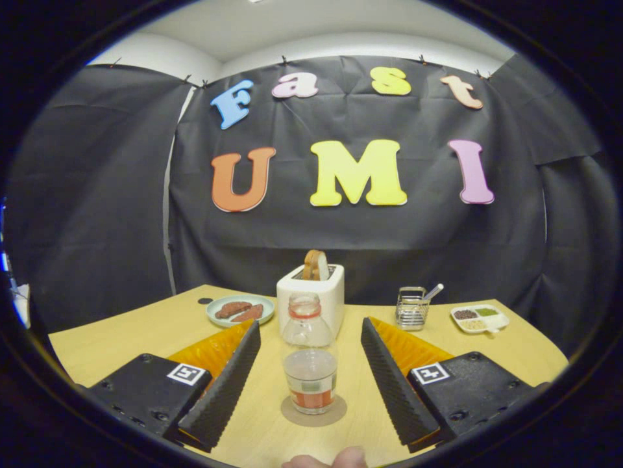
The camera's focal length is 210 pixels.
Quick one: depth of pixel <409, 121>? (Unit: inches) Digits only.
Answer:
25.6
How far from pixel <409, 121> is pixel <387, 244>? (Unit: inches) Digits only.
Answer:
21.9
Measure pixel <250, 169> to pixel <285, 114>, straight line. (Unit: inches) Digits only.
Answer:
13.0
